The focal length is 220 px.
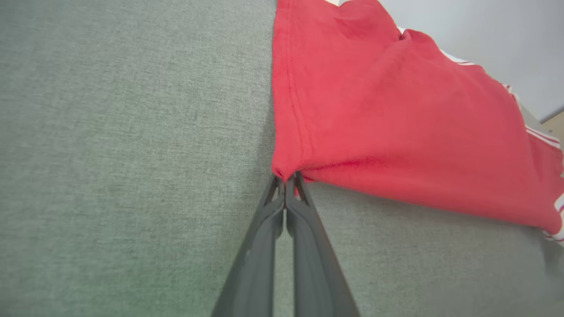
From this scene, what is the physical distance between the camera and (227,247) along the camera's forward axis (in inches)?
4.36

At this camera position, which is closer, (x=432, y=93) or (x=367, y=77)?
(x=367, y=77)

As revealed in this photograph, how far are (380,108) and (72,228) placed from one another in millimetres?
234

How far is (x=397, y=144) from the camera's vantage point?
0.180 meters

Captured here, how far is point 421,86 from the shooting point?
0.248 m

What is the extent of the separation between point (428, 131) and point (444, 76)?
129mm

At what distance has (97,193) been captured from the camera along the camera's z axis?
0.326 feet

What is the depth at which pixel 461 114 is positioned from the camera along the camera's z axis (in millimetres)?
243

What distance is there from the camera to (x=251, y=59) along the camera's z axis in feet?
0.562

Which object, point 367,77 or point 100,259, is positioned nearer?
point 100,259

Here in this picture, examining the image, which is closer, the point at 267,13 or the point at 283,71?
the point at 283,71

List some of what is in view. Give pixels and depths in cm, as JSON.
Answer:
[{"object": "red shirt", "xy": [396, 123], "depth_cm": 19.7}]

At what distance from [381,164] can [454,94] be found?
7.12 inches

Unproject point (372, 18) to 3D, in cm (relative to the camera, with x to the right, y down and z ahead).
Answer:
(12.0, -20.0, 27.6)

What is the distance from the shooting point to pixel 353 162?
0.160 meters

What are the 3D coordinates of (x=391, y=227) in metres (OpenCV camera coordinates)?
(0.078, 0.043, 0.151)

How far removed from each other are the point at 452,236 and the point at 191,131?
21.2cm

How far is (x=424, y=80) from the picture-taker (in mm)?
256
